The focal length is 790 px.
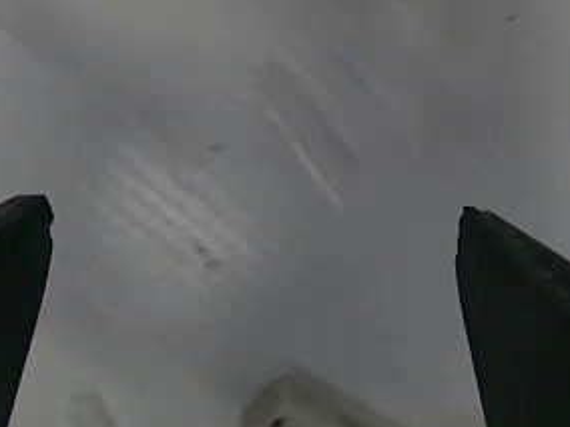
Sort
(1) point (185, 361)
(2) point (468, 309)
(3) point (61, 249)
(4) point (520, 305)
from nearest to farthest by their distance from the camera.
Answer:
(4) point (520, 305) → (2) point (468, 309) → (3) point (61, 249) → (1) point (185, 361)

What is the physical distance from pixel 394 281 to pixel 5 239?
11.0 cm

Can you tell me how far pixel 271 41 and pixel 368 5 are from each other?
22mm

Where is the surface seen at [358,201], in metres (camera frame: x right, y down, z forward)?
(0.018, -0.003, 0.195)

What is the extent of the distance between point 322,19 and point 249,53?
0.018 metres

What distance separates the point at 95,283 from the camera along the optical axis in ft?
0.659

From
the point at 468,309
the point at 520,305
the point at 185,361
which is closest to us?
the point at 520,305

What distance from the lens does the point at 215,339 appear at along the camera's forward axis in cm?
21.4

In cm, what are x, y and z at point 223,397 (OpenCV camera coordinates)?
(-1.7, 5.1, 22.5)

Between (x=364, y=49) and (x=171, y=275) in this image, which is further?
(x=171, y=275)

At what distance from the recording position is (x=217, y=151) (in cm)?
18.4

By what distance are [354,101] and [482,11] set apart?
0.035m

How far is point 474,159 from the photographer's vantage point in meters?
0.191

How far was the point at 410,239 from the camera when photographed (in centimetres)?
20.2

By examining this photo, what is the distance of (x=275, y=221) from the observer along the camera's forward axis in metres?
0.196

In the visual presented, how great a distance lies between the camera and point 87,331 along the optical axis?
20.9 cm

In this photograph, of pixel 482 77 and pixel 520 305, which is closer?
pixel 520 305

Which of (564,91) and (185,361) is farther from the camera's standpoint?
(185,361)

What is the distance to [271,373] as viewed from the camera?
0.222 metres

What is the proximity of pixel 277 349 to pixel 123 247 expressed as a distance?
0.171 feet

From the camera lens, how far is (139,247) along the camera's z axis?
0.644 ft

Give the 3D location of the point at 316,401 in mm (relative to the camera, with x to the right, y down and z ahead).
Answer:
(9, 52, 225)
